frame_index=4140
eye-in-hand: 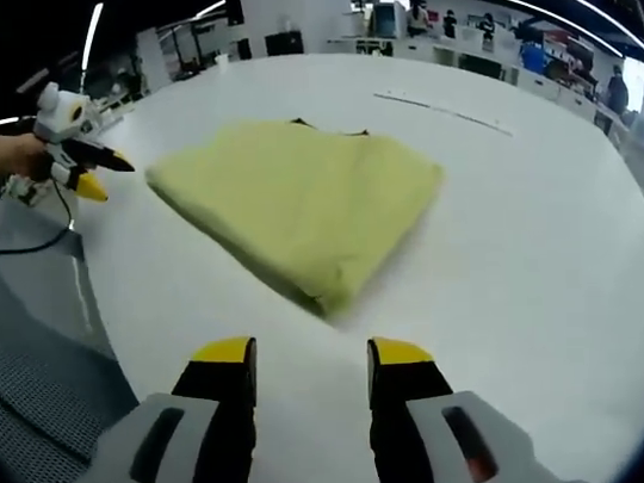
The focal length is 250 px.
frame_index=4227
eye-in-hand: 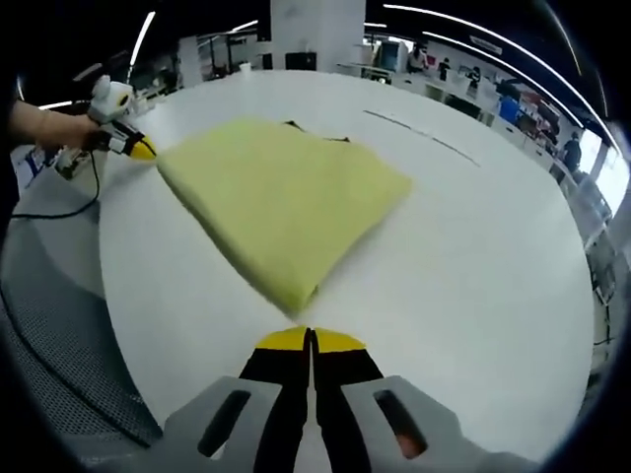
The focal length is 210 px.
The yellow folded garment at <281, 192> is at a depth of 21.2 cm.
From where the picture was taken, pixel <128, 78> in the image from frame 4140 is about 336.6 cm away.
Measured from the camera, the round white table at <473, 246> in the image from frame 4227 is 17.0 cm away.
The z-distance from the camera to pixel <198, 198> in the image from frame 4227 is 21.2 cm.
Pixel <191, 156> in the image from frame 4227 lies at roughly 27.9 cm from the camera.
